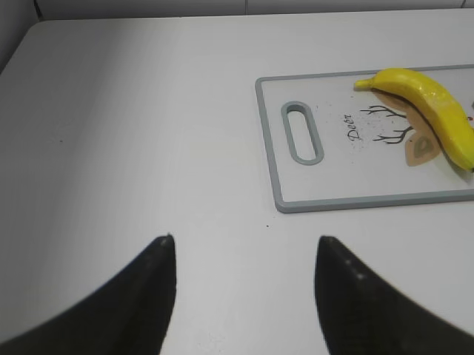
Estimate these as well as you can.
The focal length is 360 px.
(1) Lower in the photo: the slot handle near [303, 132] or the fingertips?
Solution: the fingertips
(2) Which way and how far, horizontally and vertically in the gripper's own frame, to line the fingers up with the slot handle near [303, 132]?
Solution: 7.8 cm to the right / 4.9 cm down
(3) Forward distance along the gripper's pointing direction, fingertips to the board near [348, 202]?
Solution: around 25.4 cm
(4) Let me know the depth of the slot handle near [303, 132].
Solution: around 46.3 cm
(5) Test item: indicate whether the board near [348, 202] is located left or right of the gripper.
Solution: right
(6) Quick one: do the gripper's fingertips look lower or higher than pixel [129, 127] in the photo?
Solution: lower
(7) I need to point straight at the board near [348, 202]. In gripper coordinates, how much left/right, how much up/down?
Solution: 11.4 cm to the right / 10.1 cm down
